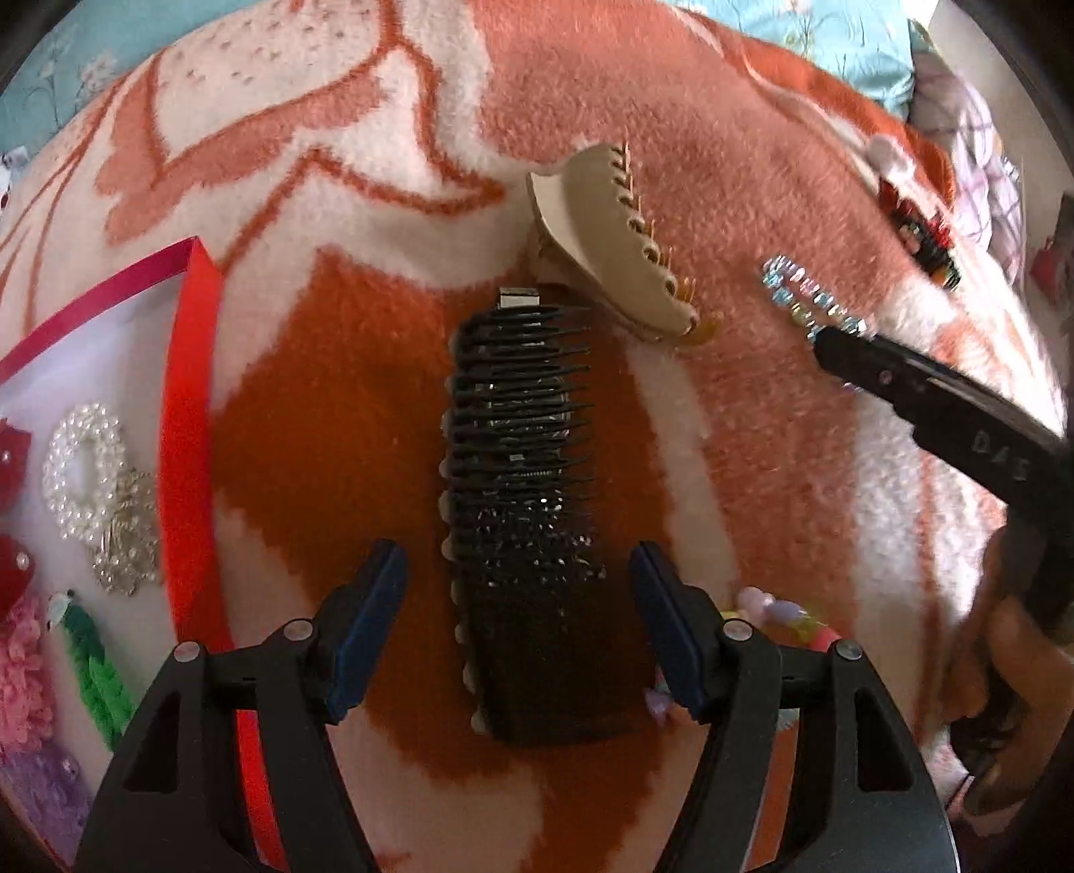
To fit around the black comb clip seen at [524, 511], the fingers should spread 4.4cm.
The distance from the camera to the red-rimmed box seen at [182, 403] is 9.4cm.
